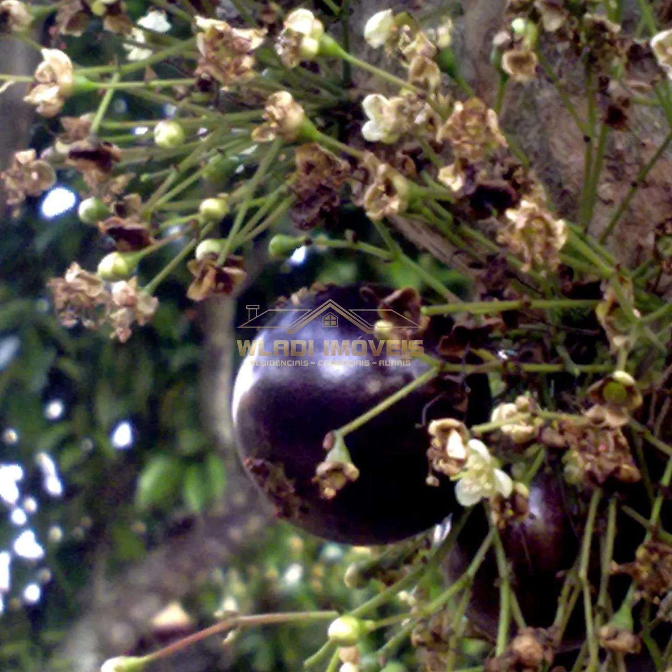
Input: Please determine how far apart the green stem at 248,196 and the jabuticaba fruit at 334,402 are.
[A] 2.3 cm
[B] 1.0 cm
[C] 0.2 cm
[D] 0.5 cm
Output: A
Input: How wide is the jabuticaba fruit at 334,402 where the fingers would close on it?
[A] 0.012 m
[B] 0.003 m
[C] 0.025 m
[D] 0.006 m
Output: C
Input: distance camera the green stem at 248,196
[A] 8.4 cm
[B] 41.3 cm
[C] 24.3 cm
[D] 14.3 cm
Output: D
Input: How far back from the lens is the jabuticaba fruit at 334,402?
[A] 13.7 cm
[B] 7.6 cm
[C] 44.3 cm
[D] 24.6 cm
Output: A
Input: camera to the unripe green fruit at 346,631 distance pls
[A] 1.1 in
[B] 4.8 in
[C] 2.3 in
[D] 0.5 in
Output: B
